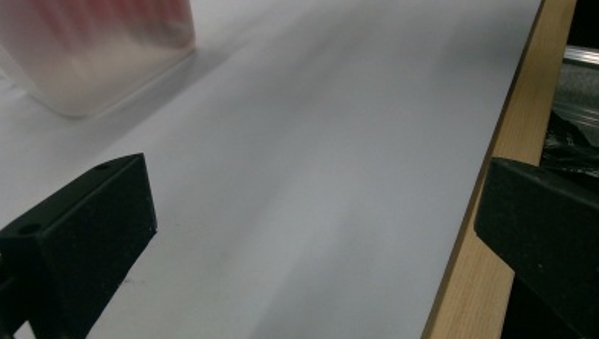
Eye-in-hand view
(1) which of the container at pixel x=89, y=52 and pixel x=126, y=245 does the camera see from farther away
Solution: container at pixel x=89, y=52
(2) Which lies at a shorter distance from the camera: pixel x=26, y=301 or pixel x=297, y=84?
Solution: pixel x=26, y=301
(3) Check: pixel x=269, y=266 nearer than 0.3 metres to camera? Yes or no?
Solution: yes
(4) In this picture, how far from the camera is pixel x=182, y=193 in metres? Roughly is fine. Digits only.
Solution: 0.20
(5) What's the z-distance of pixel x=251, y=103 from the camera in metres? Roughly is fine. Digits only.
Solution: 0.25
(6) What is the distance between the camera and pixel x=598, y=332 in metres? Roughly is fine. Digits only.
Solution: 0.06
